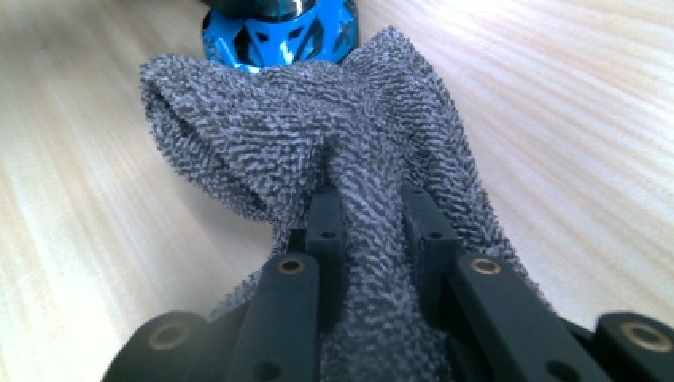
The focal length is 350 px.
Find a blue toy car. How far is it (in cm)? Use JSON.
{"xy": [261, 34], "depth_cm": 14.0}
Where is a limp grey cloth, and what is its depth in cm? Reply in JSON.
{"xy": [352, 123], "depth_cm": 9.1}
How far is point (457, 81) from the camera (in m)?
0.146
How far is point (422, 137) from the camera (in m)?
0.095
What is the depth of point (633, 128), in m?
0.127
